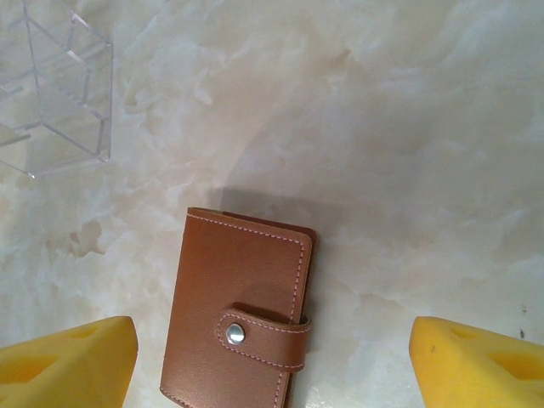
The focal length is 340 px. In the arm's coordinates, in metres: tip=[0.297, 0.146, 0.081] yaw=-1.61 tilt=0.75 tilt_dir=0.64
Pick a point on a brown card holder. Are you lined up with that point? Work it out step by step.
Brown card holder: pixel (239, 331)
Going straight down, the gripper lands at: (350, 298)
Error right in the picture: about -0.045 m
Error up in the picture: about -0.015 m
Picture right, in the arm's axes = (cos(yaw), sin(yaw)) = (cos(-1.61), sin(-1.61)) = (-0.039, -0.999)
Picture up, in the arm's axes = (-sin(yaw), cos(yaw)) = (0.999, -0.039)
Move = error right * picture right + error up * picture up = -0.045 * (-0.039, -0.999) + (-0.015) * (0.999, -0.039) = (-0.013, 0.046) m
Target = tip + move = (0.297, 0.146) + (-0.013, 0.046) = (0.284, 0.192) m
Distance to move = sqrt((-0.013)^2 + 0.046^2) = 0.048 m
Lined up (within 0.02 m)? 0.048 >= 0.02, so no
